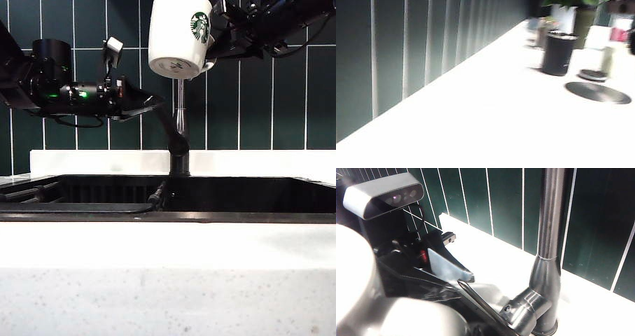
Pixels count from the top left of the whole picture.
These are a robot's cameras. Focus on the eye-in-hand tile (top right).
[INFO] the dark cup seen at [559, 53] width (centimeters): 7.3
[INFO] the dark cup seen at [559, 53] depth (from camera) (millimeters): 877
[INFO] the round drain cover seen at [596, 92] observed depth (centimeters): 80.4
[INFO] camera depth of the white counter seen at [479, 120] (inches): 22.7
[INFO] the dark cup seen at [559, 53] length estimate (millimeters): 117
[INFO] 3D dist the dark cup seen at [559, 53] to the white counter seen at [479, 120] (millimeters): 412
